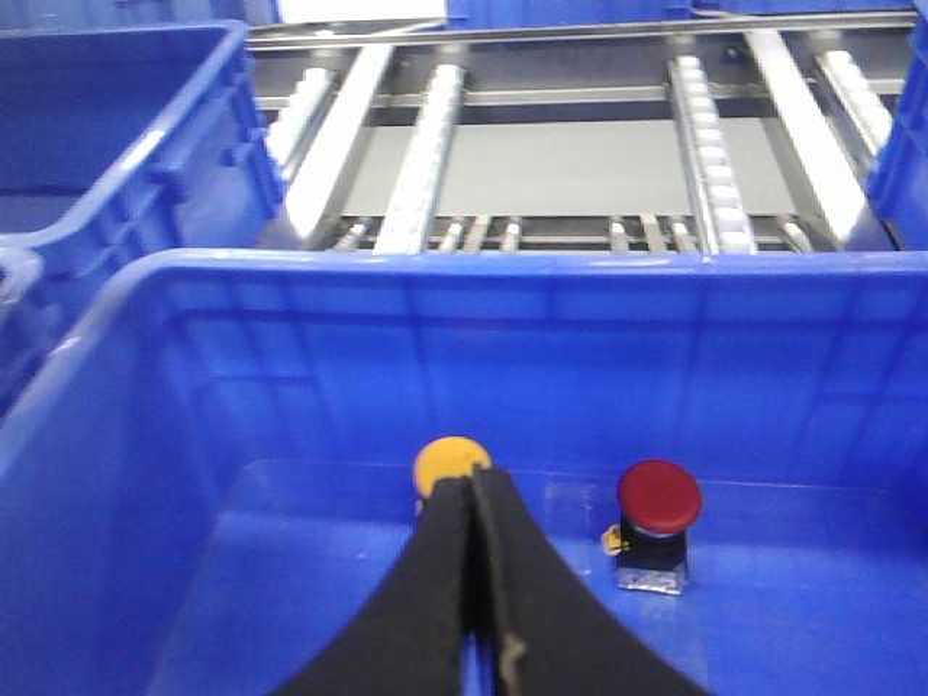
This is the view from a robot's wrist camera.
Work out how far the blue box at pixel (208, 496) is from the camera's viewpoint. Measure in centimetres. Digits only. 40.9
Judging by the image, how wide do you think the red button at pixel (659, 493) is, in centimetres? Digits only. 3.7
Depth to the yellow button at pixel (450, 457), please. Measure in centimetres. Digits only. 34.7
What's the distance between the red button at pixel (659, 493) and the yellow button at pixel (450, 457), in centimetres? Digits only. 9.9
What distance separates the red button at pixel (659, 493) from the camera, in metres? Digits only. 0.327
